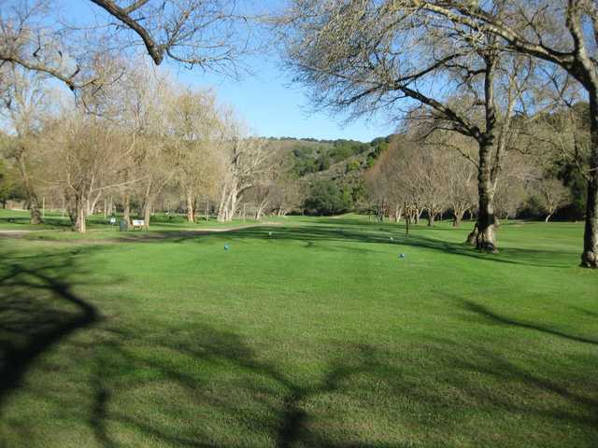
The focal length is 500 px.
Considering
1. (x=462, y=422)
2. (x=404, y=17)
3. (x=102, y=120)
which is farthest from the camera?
(x=102, y=120)

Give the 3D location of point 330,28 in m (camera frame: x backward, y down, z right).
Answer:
(-10.80, -4.26, 0.68)

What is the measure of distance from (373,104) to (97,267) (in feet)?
35.9

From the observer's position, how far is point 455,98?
78.4ft

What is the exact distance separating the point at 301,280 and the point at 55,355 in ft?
22.6

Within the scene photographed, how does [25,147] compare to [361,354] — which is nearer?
[361,354]

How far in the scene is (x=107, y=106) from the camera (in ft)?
46.1

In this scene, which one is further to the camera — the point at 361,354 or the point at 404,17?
the point at 404,17

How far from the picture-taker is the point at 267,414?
423 centimetres

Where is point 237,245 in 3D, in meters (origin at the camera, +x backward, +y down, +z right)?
(-21.36, 0.90, -2.63)

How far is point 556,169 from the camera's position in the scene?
2409 inches

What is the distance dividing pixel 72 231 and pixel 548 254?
1035 inches

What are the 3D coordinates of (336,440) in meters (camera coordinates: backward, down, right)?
(-3.81, 1.66, 0.29)

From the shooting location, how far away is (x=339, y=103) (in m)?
17.3

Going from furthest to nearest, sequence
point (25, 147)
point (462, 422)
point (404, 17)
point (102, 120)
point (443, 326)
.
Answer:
point (25, 147)
point (102, 120)
point (404, 17)
point (443, 326)
point (462, 422)

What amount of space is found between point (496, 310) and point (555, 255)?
47.4 ft

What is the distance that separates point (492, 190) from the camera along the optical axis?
22984 mm

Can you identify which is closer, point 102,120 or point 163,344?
point 163,344

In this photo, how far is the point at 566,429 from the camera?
4031mm

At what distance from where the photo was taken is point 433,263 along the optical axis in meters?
15.9

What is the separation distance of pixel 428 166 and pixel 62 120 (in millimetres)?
38208

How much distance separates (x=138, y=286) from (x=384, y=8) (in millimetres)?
7915

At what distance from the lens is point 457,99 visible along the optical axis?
23.9m
